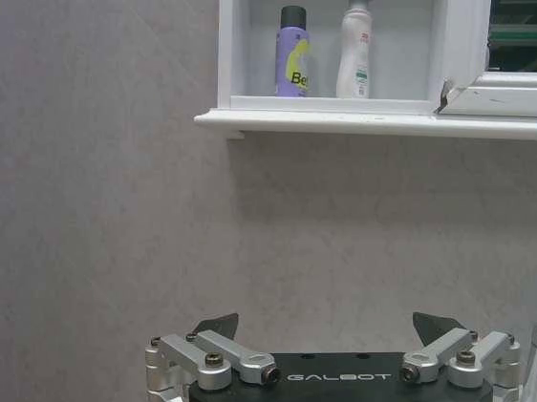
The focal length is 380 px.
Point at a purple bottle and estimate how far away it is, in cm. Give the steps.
Location: (291, 40)
Edge pixels: (276, 51), (309, 51)
Span in the image = 309 − 276 = 33 px
Real span ≈ 4.5 cm
Distance from the camera = focal length × real span / span in the image = 380 × 4.5 / 33 = 51.8 cm
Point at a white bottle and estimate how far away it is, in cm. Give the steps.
Location: (354, 76)
Edge pixels: (342, 48), (367, 49)
Span in the image = √((367 − 342)² + (49 − 48)²) = 25 px
Real span ≈ 3.4 cm
Distance from the camera = focal length × real span / span in the image = 380 × 3.4 / 25 = 51.7 cm
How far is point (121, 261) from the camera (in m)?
0.63
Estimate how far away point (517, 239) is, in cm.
56.7
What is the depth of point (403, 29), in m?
0.55
